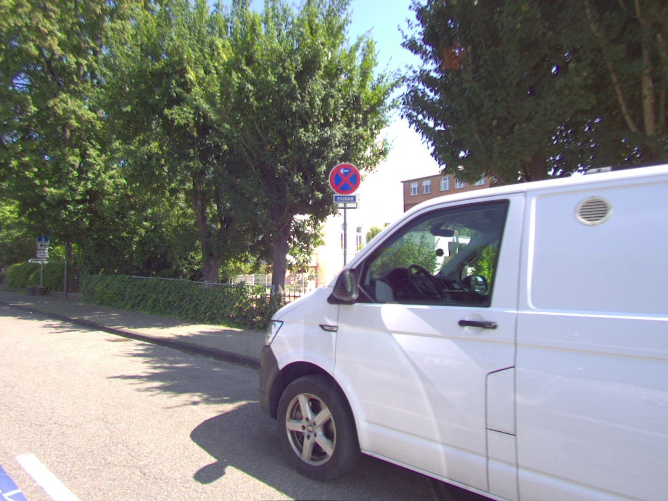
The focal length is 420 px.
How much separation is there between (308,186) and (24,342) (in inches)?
323

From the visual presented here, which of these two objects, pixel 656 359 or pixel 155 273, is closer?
pixel 656 359

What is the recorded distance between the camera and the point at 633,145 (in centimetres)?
545

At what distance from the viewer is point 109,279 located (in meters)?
15.9

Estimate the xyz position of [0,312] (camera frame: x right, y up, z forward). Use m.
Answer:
(-14.06, -2.55, 16.70)

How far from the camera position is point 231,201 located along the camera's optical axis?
10581 mm

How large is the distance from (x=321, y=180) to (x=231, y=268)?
4.33m

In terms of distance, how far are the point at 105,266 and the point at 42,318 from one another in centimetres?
276

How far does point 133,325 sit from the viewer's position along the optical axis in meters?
12.3

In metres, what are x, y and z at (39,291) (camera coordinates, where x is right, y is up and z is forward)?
(-14.14, -1.91, 19.10)

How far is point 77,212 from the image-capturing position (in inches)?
547

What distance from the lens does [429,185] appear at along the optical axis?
63.7 metres

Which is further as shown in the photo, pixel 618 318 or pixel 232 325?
pixel 232 325

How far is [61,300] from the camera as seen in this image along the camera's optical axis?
17.4 metres

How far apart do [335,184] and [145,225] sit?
9.72m

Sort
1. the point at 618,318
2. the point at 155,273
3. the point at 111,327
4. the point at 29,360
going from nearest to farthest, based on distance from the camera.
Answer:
the point at 618,318 < the point at 29,360 < the point at 111,327 < the point at 155,273

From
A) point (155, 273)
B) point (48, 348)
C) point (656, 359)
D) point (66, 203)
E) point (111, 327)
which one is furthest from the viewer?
point (155, 273)

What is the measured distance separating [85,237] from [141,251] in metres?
2.43

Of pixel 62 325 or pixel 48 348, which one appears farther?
pixel 62 325

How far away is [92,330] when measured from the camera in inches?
465

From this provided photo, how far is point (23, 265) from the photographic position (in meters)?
24.4

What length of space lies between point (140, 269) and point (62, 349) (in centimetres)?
706

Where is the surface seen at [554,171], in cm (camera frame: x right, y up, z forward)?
(288, 101, 568)
